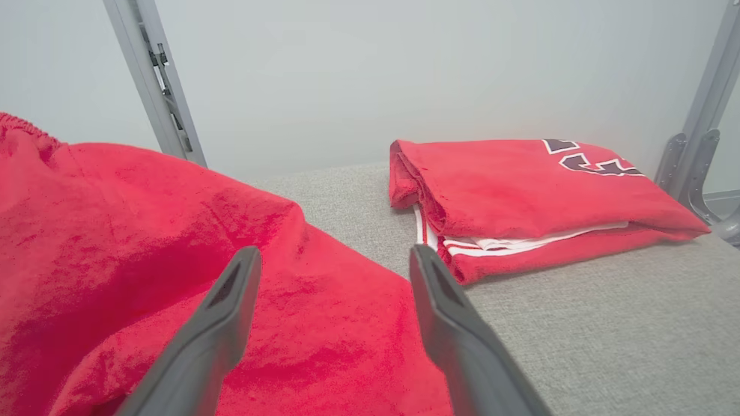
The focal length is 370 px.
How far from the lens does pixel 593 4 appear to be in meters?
0.652

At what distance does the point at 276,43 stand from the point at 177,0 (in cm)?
17.0

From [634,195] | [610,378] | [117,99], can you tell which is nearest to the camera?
[610,378]

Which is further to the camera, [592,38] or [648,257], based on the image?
[592,38]

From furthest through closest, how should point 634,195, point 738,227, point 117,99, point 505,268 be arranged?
point 738,227, point 117,99, point 634,195, point 505,268

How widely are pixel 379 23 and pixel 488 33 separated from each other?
0.192 metres

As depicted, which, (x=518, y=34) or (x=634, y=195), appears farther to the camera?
(x=518, y=34)

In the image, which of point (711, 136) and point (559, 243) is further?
point (711, 136)

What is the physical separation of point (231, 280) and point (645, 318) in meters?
0.239

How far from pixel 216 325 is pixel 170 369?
0.043 ft

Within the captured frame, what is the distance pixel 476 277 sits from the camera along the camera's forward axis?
0.794ft

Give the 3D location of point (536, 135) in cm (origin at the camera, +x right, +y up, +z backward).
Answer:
(32.7, 14.3, -76.5)

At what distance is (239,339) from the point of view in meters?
0.082

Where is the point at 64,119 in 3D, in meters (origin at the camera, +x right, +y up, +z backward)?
(-0.555, 0.161, -0.603)

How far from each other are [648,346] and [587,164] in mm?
183

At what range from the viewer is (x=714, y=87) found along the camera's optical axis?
2.493 ft

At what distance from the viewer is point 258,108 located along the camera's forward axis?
66.0 cm

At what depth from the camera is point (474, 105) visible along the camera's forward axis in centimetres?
71.5

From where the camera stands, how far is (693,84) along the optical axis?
75.6 centimetres

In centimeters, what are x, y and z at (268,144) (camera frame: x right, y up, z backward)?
(-19.7, 12.2, -69.9)

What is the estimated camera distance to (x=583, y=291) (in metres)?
0.244

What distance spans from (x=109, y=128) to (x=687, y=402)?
2.632ft

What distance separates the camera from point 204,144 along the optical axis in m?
0.680
